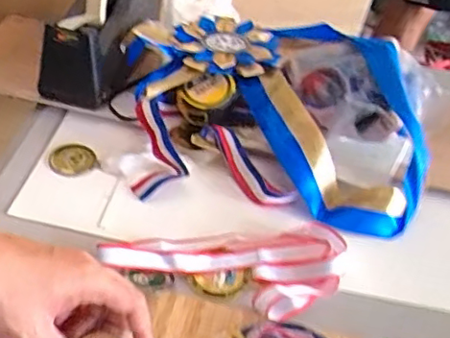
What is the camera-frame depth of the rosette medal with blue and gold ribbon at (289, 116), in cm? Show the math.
Edges: (135, 96), (427, 142)
True size across the view: about 33.2 cm
Apparent size = sqrt((427 - 135)^2 + (142 - 96)^2) = 296 px
Focal length: about 580 px
Distance from the camera = focal length * true size / apparent size = 580 * 33.2 / 296 = 65.1 cm
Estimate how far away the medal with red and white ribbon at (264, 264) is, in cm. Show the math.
Edges: (103, 263), (345, 241)
True size across the view: about 21.8 cm
Apparent size = sqrt((345 - 103)^2 + (263 - 241)^2) = 243 px
Distance from the camera = focal length * true size / apparent size = 580 * 21.8 / 243 = 52.0 cm
